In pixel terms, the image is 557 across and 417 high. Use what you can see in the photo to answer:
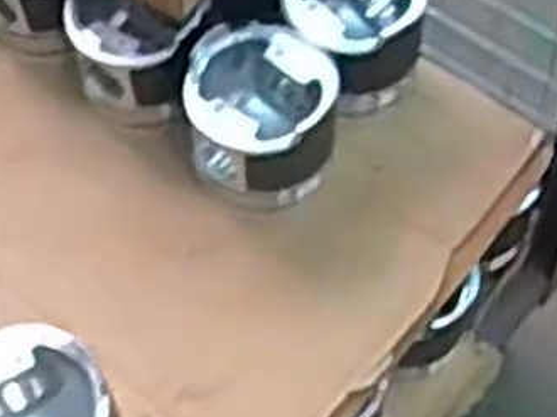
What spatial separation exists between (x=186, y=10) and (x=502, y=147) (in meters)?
0.250

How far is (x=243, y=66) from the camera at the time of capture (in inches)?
33.70

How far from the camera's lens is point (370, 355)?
815 millimetres

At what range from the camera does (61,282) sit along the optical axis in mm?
835

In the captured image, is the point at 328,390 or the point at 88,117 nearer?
the point at 328,390

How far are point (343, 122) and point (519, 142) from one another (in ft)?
0.416

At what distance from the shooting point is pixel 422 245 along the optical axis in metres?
0.847

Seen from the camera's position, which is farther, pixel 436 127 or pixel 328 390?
pixel 436 127

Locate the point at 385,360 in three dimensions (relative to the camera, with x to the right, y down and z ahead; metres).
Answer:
(0.070, 0.100, 0.819)

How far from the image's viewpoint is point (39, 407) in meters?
0.749

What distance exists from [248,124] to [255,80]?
0.069 meters

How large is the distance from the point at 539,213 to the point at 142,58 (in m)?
0.335

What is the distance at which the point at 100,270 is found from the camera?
2.756ft

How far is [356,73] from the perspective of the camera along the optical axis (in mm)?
816

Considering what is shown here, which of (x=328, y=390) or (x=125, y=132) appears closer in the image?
(x=328, y=390)

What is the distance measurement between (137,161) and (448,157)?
8.76 inches

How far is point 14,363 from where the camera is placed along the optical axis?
714 millimetres

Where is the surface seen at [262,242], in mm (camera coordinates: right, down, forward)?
(-11, 23, 847)

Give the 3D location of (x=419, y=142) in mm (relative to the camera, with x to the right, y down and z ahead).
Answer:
(101, -47, 887)

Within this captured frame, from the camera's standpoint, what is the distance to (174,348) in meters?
0.812

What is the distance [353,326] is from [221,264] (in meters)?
0.098
